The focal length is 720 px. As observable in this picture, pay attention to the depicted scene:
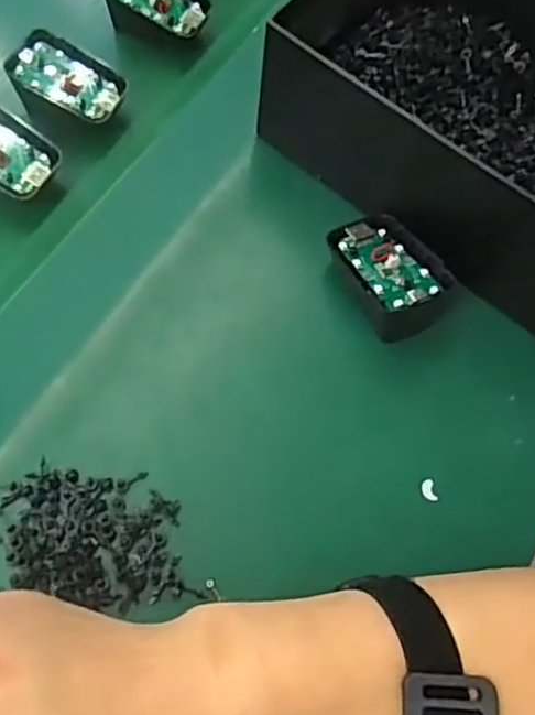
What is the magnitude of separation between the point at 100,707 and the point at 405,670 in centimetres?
10.7

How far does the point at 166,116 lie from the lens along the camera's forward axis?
0.46 meters

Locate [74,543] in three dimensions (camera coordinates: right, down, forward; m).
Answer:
(-0.091, 0.087, 0.340)

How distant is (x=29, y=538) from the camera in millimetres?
339

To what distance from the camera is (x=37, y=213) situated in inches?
16.70

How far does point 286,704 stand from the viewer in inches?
9.80

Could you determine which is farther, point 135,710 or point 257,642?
point 257,642

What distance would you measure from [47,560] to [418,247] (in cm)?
24.4

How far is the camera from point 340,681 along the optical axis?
25.7 cm

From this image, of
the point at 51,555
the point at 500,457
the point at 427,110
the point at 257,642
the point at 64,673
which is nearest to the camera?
the point at 64,673

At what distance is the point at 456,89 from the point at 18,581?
1.179 feet

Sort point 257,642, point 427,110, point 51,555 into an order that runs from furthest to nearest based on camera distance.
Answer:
point 427,110
point 51,555
point 257,642

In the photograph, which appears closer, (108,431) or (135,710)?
(135,710)

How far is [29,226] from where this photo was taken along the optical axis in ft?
1.38

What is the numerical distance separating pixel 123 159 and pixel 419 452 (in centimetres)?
24.8

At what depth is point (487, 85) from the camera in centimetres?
43.8

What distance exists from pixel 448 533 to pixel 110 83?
32.6 cm

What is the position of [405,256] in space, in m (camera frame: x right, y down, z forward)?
(0.074, -0.055, 0.390)

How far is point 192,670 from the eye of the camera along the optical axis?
0.25m

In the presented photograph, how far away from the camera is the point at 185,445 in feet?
1.22

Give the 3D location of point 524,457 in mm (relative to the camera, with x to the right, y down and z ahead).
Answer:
(129, 50, 376)

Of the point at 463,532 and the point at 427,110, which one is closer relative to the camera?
the point at 463,532

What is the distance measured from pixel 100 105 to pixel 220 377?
0.19 metres
